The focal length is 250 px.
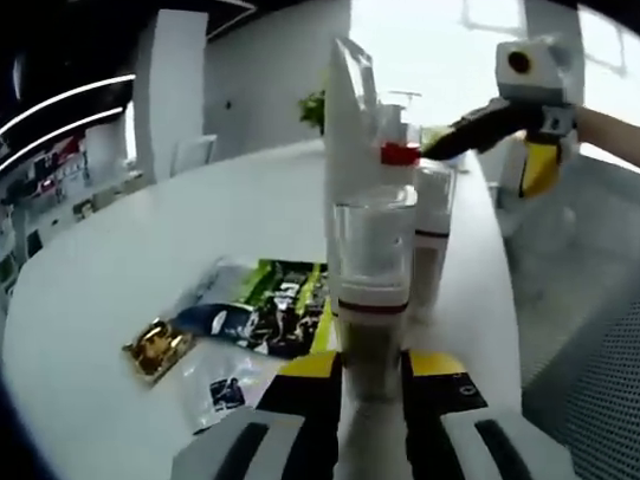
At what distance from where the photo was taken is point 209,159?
1.346 m

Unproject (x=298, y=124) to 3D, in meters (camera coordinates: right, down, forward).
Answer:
(-0.265, -1.237, 2.506)

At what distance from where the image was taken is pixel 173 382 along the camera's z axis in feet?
0.456

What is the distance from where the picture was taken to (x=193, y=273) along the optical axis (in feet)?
0.878

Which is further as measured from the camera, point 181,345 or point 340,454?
point 181,345

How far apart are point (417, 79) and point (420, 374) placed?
2455mm

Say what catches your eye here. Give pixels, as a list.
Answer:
- clear-capped bottle [373, 273]

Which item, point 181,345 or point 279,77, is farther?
point 279,77

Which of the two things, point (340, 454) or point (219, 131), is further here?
point (219, 131)

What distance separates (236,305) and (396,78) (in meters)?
2.419

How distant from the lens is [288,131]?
2.590 m

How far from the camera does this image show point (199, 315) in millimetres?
205

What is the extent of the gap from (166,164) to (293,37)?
1.901 meters

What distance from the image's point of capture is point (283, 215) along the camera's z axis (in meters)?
0.405

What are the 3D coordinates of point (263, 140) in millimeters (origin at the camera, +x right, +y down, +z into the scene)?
(-702, -1165, 2749)

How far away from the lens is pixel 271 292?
229 mm

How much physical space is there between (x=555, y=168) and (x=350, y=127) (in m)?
0.142

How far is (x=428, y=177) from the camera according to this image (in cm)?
12.9
